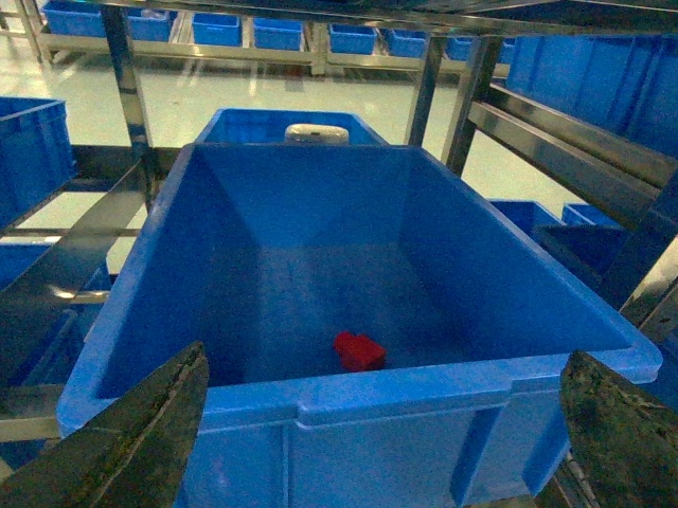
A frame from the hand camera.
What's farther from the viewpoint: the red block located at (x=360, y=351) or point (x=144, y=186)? I'd go with point (x=144, y=186).
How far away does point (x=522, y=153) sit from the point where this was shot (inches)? Approximately 32.6 inches.
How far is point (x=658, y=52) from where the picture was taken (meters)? Approximately 0.653 meters.
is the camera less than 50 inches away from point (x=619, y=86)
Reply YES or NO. YES.
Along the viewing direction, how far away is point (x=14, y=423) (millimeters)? Maybe 394 millimeters.
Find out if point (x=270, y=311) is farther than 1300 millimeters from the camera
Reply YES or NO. NO.
